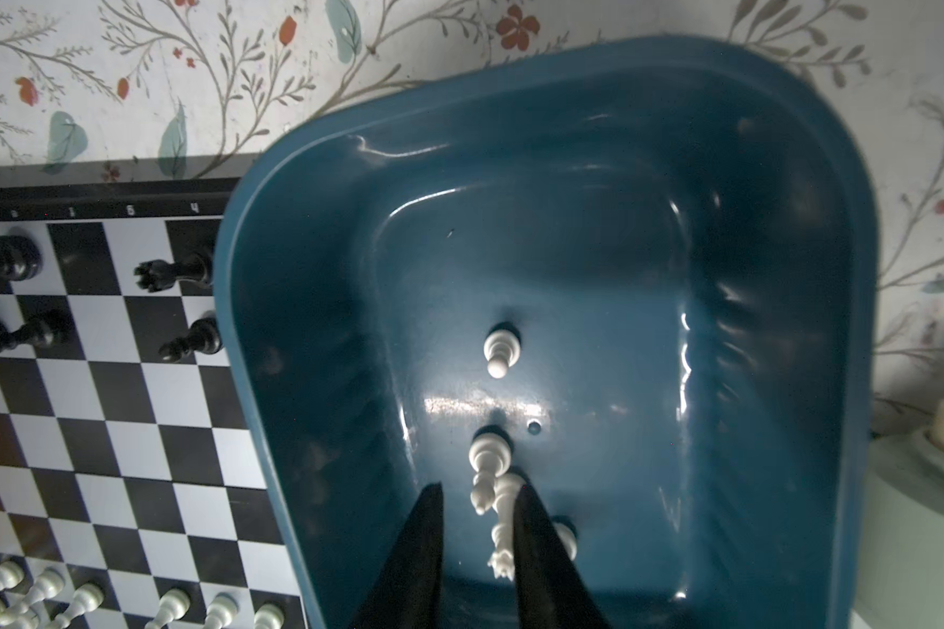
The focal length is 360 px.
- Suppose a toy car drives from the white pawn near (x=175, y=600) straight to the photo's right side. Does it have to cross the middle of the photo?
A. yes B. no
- A
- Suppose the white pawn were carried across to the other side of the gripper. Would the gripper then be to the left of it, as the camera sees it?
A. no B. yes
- B
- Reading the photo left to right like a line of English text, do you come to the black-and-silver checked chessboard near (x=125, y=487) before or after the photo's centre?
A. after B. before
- B
